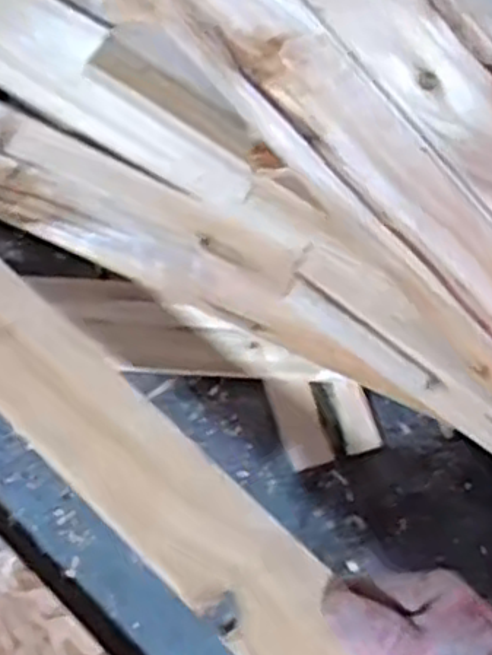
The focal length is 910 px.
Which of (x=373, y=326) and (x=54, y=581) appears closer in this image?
(x=373, y=326)

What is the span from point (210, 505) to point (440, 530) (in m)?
0.235

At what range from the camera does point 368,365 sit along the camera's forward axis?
62.7 centimetres

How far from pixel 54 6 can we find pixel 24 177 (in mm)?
116

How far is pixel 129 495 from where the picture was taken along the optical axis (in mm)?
518

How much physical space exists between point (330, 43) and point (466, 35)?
0.270 feet

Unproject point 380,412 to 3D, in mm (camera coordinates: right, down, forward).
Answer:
(106, 67, 722)

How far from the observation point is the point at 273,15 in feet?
1.675

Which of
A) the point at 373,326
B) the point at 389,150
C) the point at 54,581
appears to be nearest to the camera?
the point at 389,150

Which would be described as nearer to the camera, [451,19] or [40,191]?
[451,19]

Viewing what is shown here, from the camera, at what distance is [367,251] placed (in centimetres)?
54.9

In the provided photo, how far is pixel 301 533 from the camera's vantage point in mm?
687

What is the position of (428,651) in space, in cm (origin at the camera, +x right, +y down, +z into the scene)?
(8.9, 15.8, 44.6)

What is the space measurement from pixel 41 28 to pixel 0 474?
32.6cm

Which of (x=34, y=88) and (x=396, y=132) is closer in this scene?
(x=396, y=132)

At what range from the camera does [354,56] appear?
0.524m

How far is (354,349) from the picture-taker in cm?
62.1

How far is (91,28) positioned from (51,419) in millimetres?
264

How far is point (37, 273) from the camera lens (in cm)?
69.3

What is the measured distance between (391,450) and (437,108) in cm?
27.5

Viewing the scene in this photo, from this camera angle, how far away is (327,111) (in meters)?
0.521

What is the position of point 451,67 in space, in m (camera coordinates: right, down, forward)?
(0.120, -0.152, 0.533)

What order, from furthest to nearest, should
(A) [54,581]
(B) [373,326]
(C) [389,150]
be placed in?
(A) [54,581] → (B) [373,326] → (C) [389,150]
